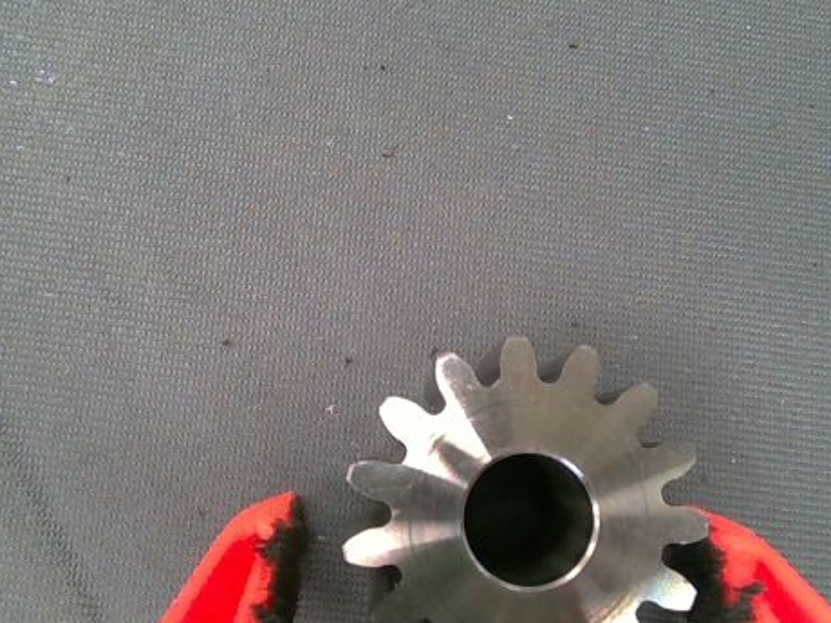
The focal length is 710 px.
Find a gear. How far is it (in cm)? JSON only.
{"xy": [530, 528], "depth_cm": 8.9}
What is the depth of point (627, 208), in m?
0.11
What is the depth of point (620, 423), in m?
0.09
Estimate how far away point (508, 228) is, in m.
0.11
